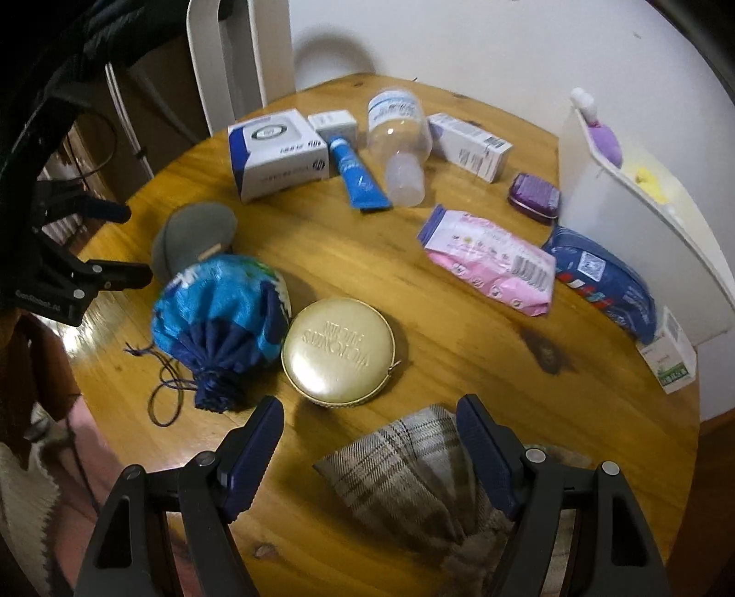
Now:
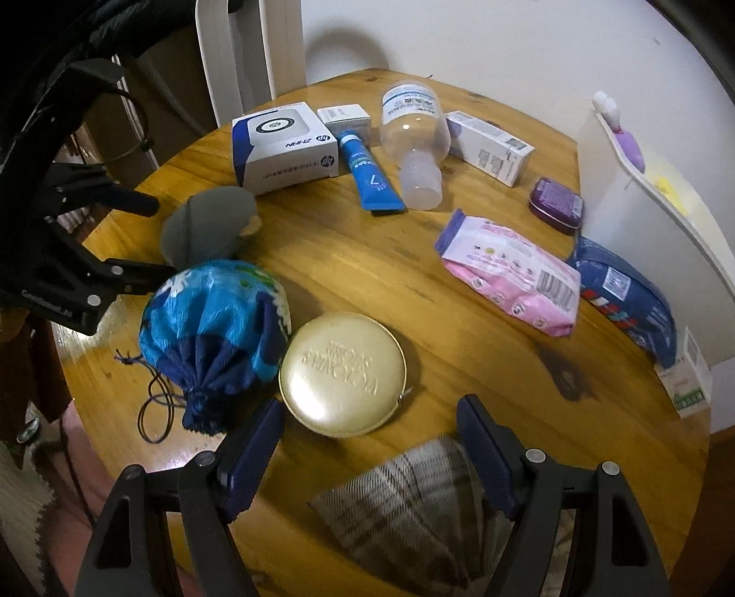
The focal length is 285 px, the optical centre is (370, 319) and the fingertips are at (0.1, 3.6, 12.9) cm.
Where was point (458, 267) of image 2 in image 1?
[439, 256]
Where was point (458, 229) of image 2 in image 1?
[439, 222]
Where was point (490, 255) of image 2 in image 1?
[468, 243]
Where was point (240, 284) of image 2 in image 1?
[246, 274]
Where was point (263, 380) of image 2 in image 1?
[268, 359]
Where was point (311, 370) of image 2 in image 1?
[310, 347]
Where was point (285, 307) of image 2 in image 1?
[285, 294]
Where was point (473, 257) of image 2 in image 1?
[452, 246]
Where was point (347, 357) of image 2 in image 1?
[342, 335]
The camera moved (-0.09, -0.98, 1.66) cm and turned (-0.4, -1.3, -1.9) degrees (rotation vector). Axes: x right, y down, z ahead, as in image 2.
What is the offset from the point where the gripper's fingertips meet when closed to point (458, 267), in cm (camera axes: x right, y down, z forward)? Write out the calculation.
In image 1: (439, 256)
Lens distortion: small
With the camera's turn undone = (439, 256) rotated by (0.4, 1.3, 1.9) degrees = (448, 256)
Parallax in y = 256 - 267 = -11 px
Pixels from centre = 256 - 319 = -63 px
Depth = (focal length * move down - pixels from centre * move ahead) / parallax = (285 * (-0.98) - (-63) * 1.66) / (-11) = (-279.3 - (-104.58)) / (-11) = -174.72 / (-11) = 15.9 cm
Right of the camera ≈ 5.1 cm
Down from the camera ≈ -3.0 cm
From the fingertips = (right, down, depth) - fingertips = (5.1, -3.0, 15.9) - (0.1, 3.6, 12.9) = (5.0, -6.6, 3.0) cm
Between the fingers? no
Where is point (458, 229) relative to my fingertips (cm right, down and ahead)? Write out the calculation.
In image 1: (439, 222)
Lens distortion: small
With the camera's turn undone = (439, 222) rotated by (0.4, 1.3, 1.9) degrees = (449, 222)
Parallax in x = 449 - 458 = -9 px, too small to triangulate
Depth ≈ 15.8 cm
Right of the camera ≈ 5.2 cm
Down from the camera ≈ -5.3 cm
From the fingertips = (right, down, depth) - fingertips = (5.2, -5.3, 15.8) - (0.1, 3.6, 12.9) = (5.1, -8.9, 2.9) cm
Between the fingers? no
